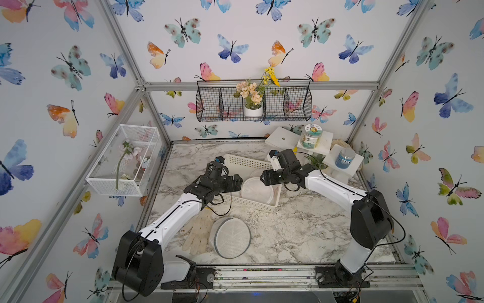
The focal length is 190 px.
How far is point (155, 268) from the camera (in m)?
0.419
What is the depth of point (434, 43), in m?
0.684
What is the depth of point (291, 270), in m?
0.784
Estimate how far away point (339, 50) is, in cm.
86.1
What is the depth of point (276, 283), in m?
0.743
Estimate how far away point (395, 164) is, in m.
0.877
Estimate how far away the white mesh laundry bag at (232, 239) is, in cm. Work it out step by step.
Endpoints: (216, 231), (248, 247)
True size ≈ 15.8 cm
Size in the image = √((248 − 216)² + (247 − 231)²) = 36 px
Distance from the camera = focal length × true size ÷ size in the image = 190 × 15.8 ÷ 36 = 83.4 cm
